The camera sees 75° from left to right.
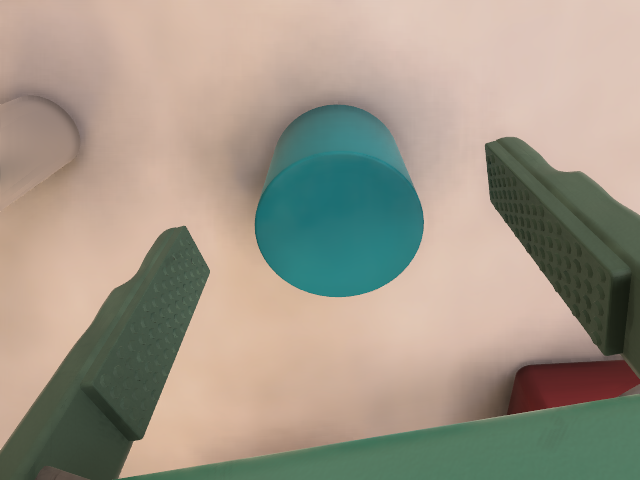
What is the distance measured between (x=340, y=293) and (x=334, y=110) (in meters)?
0.07

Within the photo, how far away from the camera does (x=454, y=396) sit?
265mm

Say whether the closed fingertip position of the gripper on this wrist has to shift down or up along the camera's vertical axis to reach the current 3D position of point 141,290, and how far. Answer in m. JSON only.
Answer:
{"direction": "down", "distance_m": 0.024}

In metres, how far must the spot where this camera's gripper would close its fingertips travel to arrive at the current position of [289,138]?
0.03

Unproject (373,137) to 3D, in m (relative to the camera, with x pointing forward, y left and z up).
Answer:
(0.141, -0.018, 0.035)

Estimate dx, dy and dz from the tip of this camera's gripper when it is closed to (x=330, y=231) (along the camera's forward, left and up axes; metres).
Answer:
(-0.009, 0.002, -0.006)

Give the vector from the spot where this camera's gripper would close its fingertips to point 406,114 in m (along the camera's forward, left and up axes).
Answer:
(0.025, -0.031, 0.042)

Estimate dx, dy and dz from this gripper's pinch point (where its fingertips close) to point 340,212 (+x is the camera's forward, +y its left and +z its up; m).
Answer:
(-0.013, -0.002, 0.000)

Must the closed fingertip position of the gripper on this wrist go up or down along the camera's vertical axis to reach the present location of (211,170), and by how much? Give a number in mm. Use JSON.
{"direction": "up", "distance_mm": 22}

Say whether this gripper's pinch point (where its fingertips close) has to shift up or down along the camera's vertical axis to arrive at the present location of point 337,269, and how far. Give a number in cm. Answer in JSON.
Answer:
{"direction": "down", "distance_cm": 2.0}

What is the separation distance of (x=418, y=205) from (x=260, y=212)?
50mm

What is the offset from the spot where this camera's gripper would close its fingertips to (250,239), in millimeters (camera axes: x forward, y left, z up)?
(58, 39, -9)

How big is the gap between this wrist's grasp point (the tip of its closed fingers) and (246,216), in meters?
0.07

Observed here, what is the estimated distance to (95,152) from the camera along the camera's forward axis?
0.595ft

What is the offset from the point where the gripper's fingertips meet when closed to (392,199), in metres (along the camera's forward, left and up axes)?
(-0.016, -0.018, 0.004)

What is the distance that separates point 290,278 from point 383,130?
0.07m

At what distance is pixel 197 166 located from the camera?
7.25 inches

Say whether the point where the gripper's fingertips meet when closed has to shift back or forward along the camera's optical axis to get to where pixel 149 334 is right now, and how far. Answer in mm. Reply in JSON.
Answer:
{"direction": "back", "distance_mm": 32}

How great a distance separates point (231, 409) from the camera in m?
0.28

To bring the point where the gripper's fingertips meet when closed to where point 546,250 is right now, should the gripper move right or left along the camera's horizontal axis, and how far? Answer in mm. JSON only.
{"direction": "right", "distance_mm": 50}
